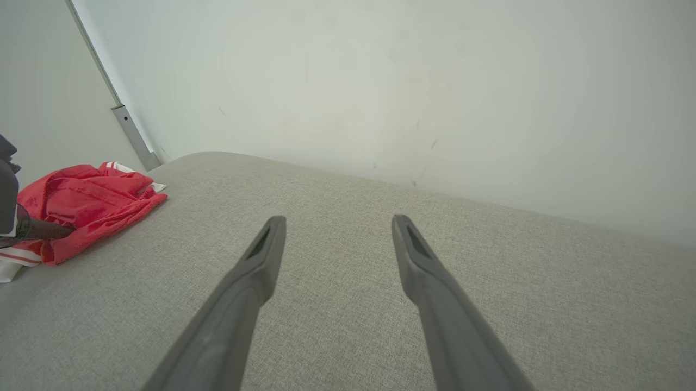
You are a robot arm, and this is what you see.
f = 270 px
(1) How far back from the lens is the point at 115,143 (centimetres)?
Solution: 93.8 centimetres.
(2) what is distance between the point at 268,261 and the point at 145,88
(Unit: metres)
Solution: 1.058 metres.
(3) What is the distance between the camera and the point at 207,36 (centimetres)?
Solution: 59.9 centimetres.
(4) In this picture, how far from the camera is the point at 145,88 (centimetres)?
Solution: 84.8 centimetres.
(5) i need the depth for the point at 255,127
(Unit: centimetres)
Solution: 68.6 centimetres.
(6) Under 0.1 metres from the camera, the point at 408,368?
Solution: No.
